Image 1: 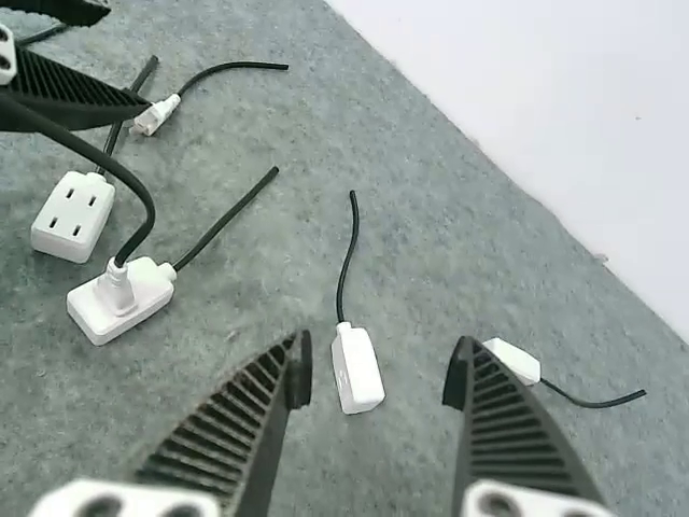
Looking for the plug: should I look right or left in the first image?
Left
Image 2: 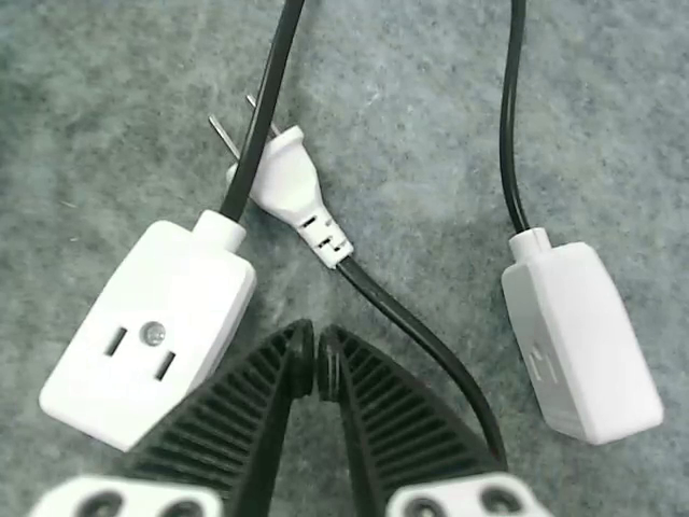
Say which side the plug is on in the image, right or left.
Right
